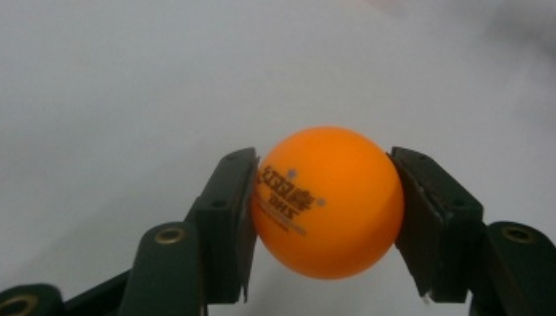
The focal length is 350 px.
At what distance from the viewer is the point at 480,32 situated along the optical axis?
30.6 cm

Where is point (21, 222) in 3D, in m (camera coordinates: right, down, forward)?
(-0.100, 0.025, 0.137)

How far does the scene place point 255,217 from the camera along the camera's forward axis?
8.8cm

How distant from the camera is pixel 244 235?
3.15 inches

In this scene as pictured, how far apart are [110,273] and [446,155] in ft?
0.630

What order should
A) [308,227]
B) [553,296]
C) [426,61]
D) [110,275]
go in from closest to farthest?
[553,296] → [308,227] → [110,275] → [426,61]

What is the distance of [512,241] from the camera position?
6.3 cm

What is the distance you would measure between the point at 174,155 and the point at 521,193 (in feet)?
0.684

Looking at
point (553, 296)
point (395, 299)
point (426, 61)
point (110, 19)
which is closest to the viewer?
point (553, 296)

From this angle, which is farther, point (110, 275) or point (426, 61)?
point (426, 61)

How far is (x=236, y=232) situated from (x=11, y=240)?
0.110 m

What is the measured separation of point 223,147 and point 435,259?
12.5 cm

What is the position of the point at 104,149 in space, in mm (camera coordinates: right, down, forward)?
(-80, -4, 162)

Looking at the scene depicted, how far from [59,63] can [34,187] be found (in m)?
0.073

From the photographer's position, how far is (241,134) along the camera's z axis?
18.4cm

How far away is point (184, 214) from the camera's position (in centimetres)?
15.3

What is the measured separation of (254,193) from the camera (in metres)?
0.089

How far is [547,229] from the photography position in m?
0.199

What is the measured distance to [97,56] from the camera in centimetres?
19.0

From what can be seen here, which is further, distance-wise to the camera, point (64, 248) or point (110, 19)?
point (110, 19)

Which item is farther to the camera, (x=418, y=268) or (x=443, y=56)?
(x=443, y=56)

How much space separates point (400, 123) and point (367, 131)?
1.09 inches

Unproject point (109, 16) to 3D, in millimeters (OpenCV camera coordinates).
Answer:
(-102, -85, 209)
